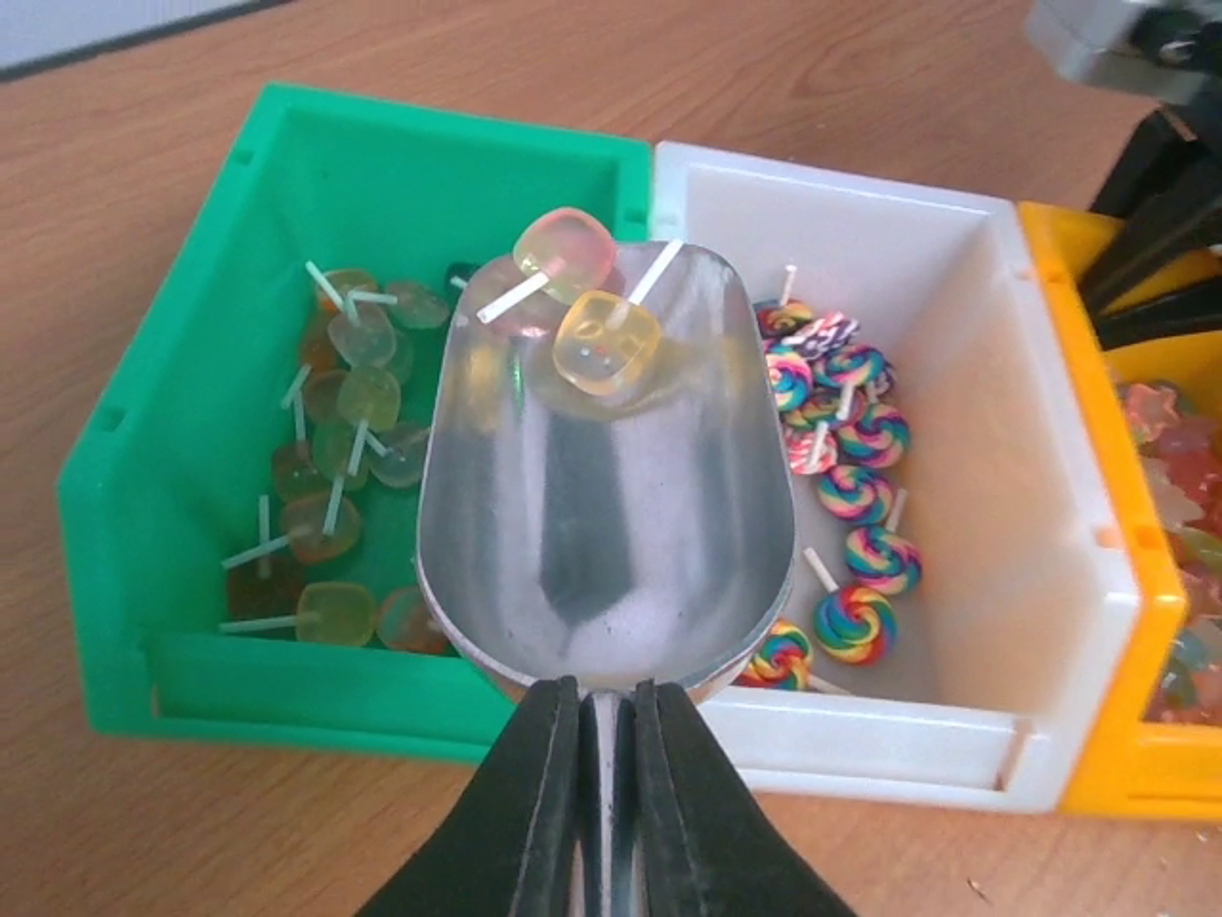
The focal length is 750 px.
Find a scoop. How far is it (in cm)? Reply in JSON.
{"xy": [604, 543], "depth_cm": 12.8}
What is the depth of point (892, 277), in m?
0.265
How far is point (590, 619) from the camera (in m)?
0.120
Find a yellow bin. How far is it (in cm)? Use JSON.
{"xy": [1138, 768], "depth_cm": 19.0}
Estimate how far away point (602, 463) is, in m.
0.136
